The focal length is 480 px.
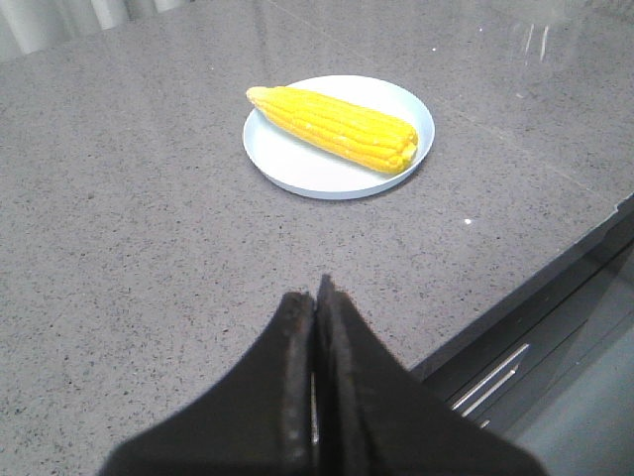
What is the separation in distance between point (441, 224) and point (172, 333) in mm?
225

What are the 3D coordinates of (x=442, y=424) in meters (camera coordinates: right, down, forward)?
(0.017, 0.028, 0.067)

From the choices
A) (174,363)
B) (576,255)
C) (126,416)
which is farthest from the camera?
(576,255)

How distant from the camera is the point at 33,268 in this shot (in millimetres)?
392

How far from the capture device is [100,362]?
33.2 cm

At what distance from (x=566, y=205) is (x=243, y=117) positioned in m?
0.324

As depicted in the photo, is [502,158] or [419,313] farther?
[502,158]

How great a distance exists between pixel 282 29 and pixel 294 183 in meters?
0.318

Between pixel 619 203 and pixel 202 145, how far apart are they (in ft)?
1.254

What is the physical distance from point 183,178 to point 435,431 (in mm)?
423

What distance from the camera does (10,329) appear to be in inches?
13.93

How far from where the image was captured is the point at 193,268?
15.12 inches

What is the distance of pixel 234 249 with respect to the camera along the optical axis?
1.296ft

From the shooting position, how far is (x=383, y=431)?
64 mm

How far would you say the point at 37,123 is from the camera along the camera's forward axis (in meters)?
0.535

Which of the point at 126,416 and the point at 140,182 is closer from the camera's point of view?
the point at 126,416

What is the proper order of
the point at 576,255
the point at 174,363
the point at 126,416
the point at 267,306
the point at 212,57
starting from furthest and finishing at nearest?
the point at 212,57 → the point at 576,255 → the point at 267,306 → the point at 174,363 → the point at 126,416

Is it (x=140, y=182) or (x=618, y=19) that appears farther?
(x=618, y=19)

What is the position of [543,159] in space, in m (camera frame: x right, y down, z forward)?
(0.208, -0.052, 0.450)

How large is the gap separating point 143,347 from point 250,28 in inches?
18.92

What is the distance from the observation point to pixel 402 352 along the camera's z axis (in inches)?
12.77

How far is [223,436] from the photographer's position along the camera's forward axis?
0.201 ft

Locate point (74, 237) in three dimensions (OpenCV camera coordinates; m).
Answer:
(-0.205, 0.018, 0.413)
